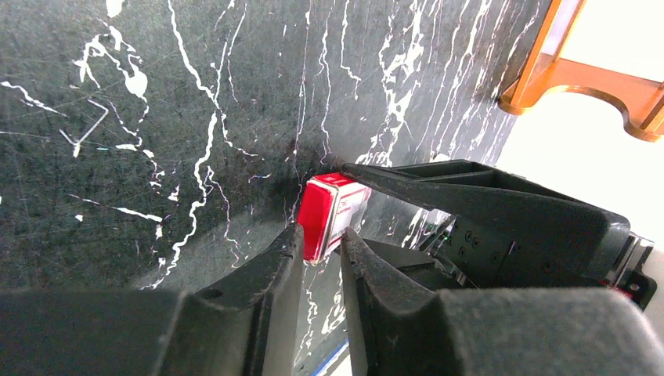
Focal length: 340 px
Estimate how far from the lens the small red-and-white box located at x=335, y=199 is. (in cm)
Answer:
around 15.2 centimetres
How far left or right should I steer the arm to line up with the small red-and-white box located at x=335, y=199 in cm?
Answer:
0.7 centimetres right
